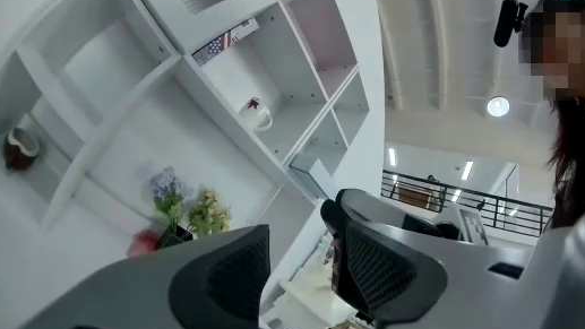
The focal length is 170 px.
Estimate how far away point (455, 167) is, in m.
5.017
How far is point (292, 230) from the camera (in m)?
0.700
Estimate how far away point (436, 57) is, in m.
3.874
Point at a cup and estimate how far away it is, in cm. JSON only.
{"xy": [255, 114], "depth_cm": 49.2}
